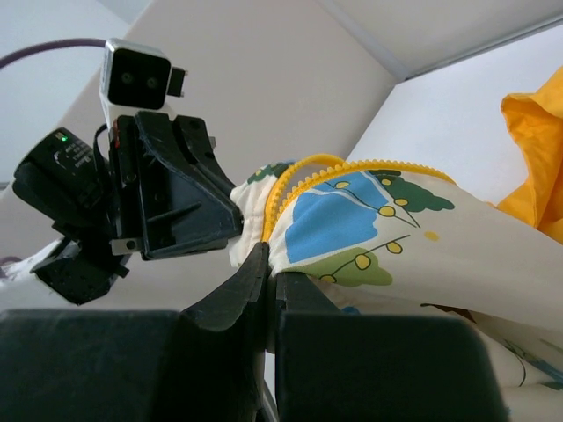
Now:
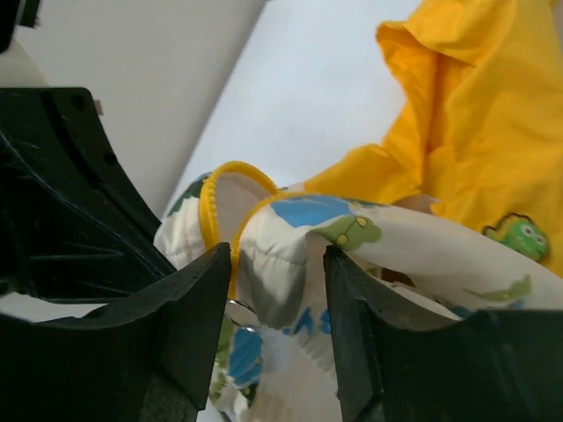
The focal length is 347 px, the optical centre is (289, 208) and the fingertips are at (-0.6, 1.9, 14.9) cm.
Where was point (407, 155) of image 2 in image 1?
[522, 214]
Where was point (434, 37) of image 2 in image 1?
[561, 107]
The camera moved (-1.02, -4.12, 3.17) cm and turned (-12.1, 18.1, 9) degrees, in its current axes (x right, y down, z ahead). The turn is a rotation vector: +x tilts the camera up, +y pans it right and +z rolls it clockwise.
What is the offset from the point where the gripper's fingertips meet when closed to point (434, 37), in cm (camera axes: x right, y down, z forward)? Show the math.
Match in image 1: (561, 107)
Lens distortion: too large to triangulate
Depth by eye ≈ 30.4 cm
Right of the camera ≈ 12.9 cm
Down from the camera ≈ -15.2 cm
Offset = (right, down, depth) − fingertips = (12.9, -15.2, 30.4) − (-0.6, 1.9, 14.9) = (13.5, -17.1, 15.5) cm
If I closed now, would that point be between the fingertips? no
